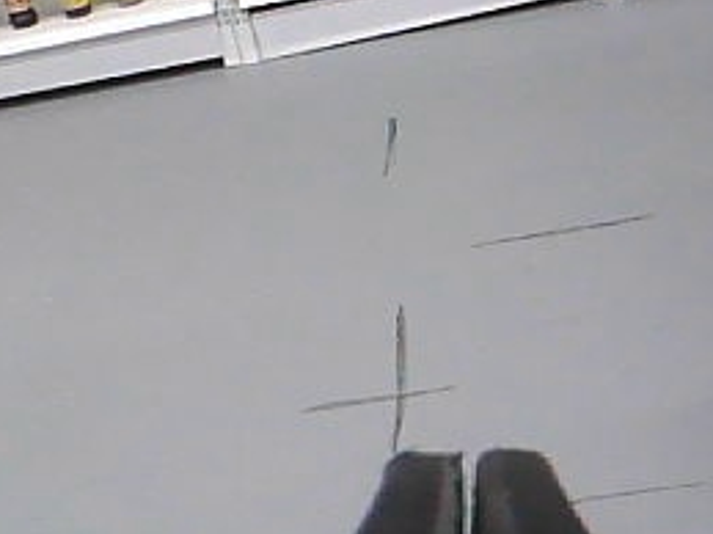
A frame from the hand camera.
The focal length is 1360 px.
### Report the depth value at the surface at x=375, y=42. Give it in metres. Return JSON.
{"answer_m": 3.264}

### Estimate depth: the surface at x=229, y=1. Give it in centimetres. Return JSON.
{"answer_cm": 329.8}

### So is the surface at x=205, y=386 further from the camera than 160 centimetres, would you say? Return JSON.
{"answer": true}

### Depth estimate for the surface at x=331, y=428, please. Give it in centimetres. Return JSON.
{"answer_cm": 184.7}

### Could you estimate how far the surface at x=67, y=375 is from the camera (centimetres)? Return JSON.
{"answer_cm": 213.1}

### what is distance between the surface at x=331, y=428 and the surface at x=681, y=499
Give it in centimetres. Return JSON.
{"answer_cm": 50.2}

